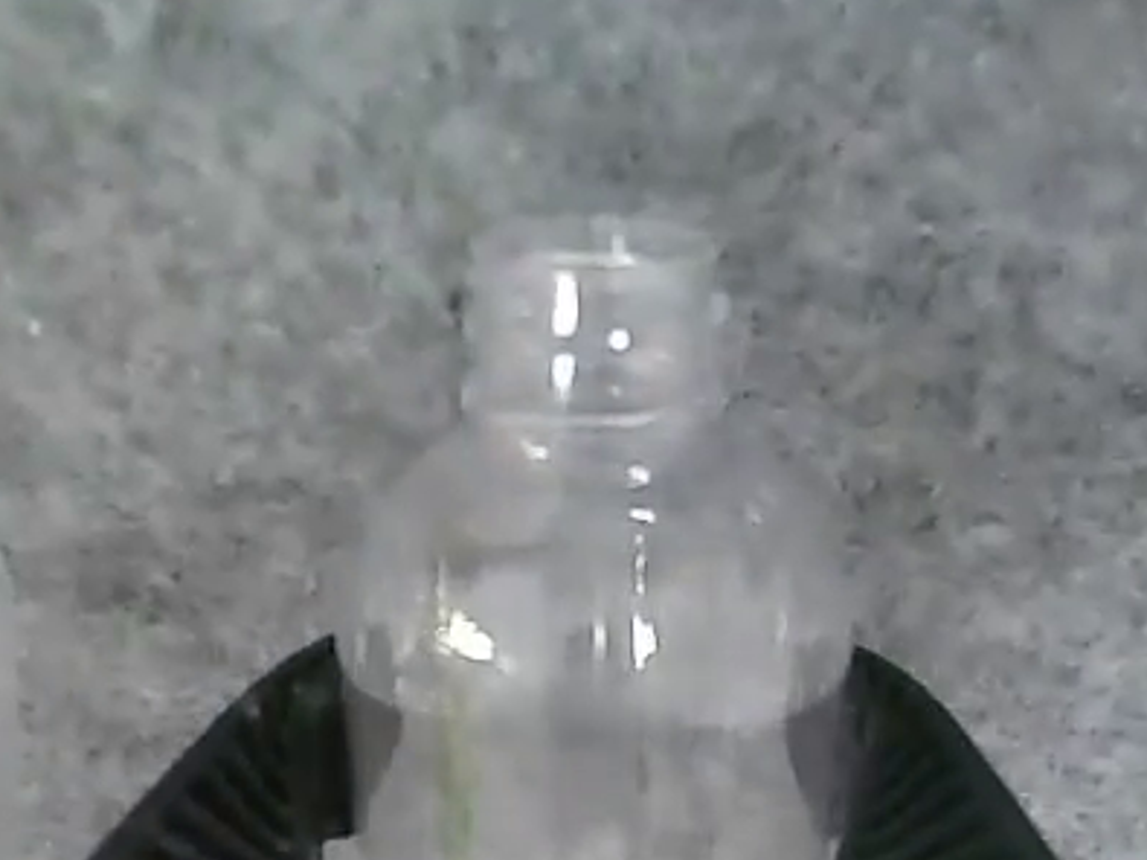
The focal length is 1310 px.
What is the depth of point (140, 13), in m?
0.110
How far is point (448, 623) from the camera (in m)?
0.123
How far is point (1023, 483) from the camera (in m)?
0.128
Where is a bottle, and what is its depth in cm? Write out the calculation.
Pixel: (596, 643)
Opposite edges: (347, 691), (837, 691)
Span in the image = 837 - 347 = 490 px
Physical span ≈ 4.7 cm
Distance = focal length * physical span / span in the image = 1310 * 4.7 / 490 = 12.6 cm
